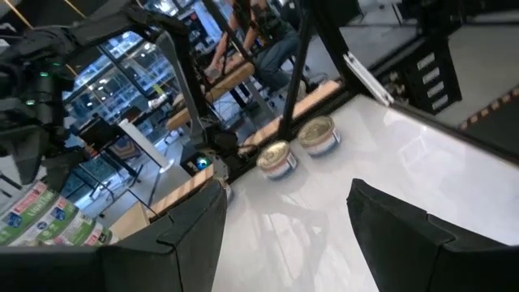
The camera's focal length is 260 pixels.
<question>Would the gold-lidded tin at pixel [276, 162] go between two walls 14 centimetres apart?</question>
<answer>Yes</answer>
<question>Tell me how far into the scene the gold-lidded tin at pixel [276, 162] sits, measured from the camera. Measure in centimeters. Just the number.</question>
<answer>55.4</answer>
